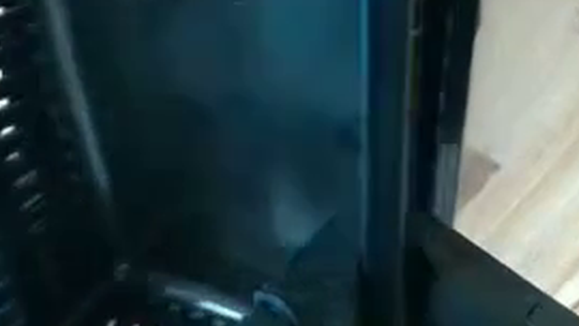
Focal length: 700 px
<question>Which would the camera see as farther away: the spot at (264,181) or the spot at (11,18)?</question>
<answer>The spot at (264,181).</answer>
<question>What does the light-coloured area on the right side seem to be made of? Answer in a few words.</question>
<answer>Wood or wood-look material</answer>
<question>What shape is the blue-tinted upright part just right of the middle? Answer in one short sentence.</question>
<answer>It is a long, narrow, straight strip.</answer>
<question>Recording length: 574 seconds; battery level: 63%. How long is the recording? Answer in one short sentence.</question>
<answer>The recording is 574 seconds long.</answer>
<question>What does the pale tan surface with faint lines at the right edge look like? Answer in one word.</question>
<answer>Floor</answer>
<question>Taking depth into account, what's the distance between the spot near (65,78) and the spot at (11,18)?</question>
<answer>About 1.0 in.</answer>
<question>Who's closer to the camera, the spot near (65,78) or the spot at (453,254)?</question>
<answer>The spot at (453,254).</answer>
